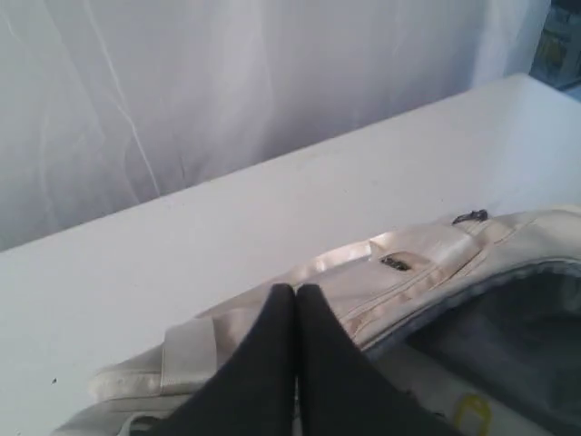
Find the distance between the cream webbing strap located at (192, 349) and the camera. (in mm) 380mm
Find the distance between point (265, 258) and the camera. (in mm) 577mm
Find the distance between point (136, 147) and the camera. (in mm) 674mm
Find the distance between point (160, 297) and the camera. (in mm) 539mm
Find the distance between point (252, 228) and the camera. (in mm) 622mm
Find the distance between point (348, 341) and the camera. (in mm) 87mm
